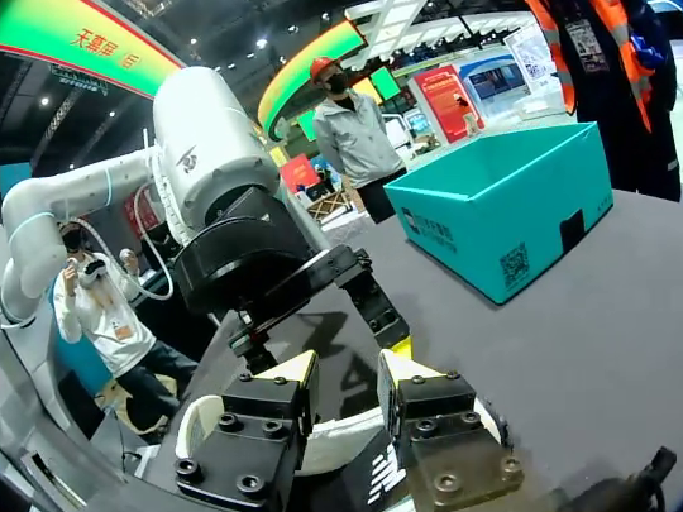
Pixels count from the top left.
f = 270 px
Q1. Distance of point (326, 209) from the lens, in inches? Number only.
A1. 226.1

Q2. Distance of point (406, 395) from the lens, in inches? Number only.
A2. 2.9

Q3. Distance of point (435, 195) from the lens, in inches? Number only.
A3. 12.3

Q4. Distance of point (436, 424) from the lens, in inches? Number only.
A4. 2.5

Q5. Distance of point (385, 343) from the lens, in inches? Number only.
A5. 6.7

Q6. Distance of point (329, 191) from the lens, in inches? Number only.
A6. 238.1

